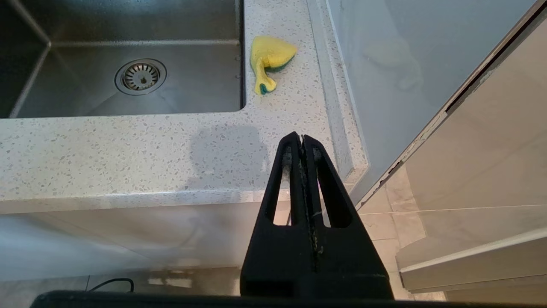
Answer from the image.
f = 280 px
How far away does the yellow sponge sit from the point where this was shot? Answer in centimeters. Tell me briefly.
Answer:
That's 36.8 cm.
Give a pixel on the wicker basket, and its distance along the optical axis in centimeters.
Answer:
The camera can't see the wicker basket from here.
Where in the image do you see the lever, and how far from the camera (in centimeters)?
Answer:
This photo doesn't show any lever.
